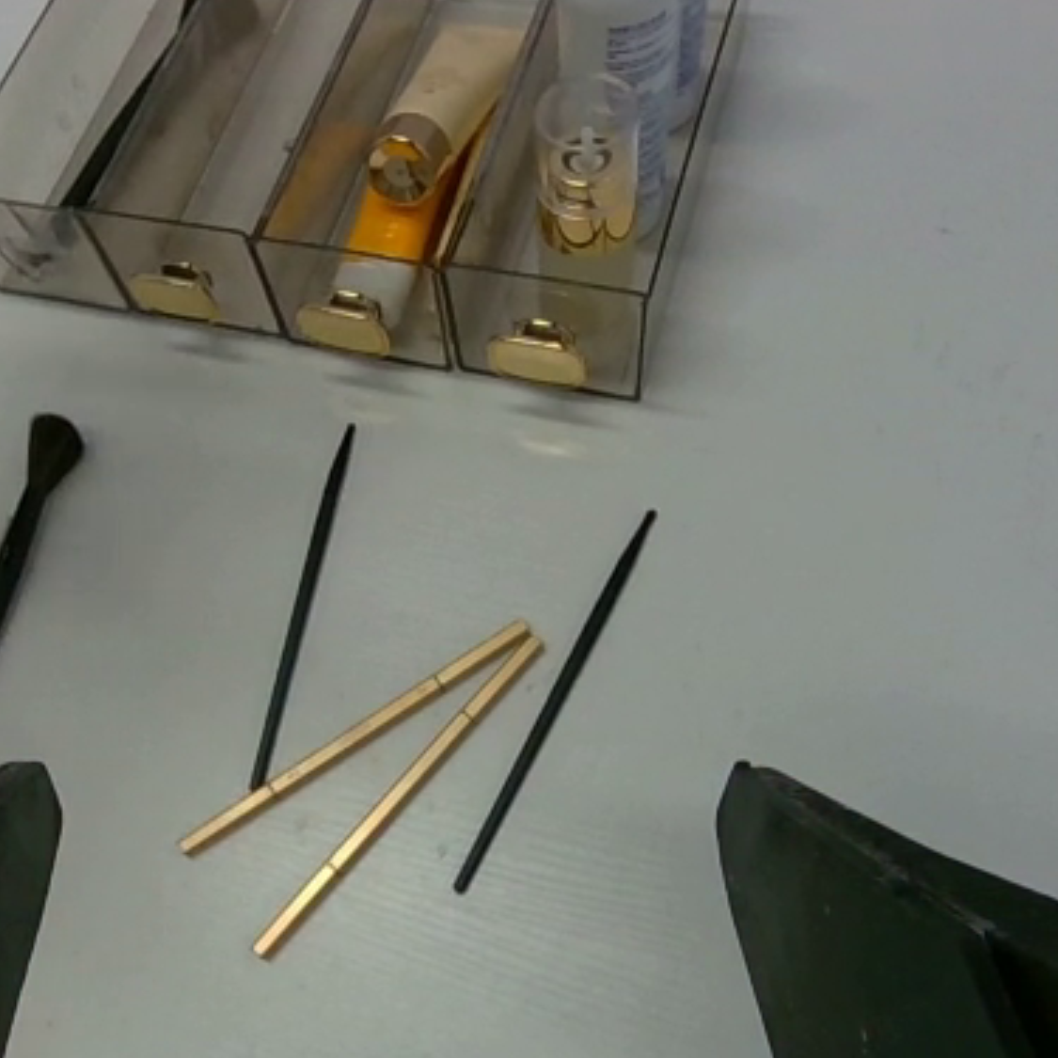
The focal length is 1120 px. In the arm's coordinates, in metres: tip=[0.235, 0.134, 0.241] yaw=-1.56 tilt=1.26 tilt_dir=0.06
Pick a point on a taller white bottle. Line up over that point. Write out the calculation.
Taller white bottle: at (619, 1)
Spot straight below the gripper: (510, 978)
Gap right in the picture ≈ 0.058 m
Gap up in the picture ≈ 0.307 m
Picture right, in the arm's axes = (cos(yaw), sin(yaw)) = (cos(-1.56), sin(-1.56)) = (0.011, -1.000)
Picture up, in the arm's axes = (-sin(yaw), cos(yaw)) = (1.000, 0.011)
Move = gap right · picture right + gap up · picture up = 0.058 · (0.011, -1.000) + 0.307 · (1.000, 0.011) = (0.308, -0.055) m
Target = tip + move = (0.235, 0.134) + (0.308, -0.055) = (0.543, 0.079) m
Length of the move = √(0.308² + (-0.055)²) = 0.313 m
Lined up before moving (within 0.02 m)? 0.313 ≥ 0.02, so no
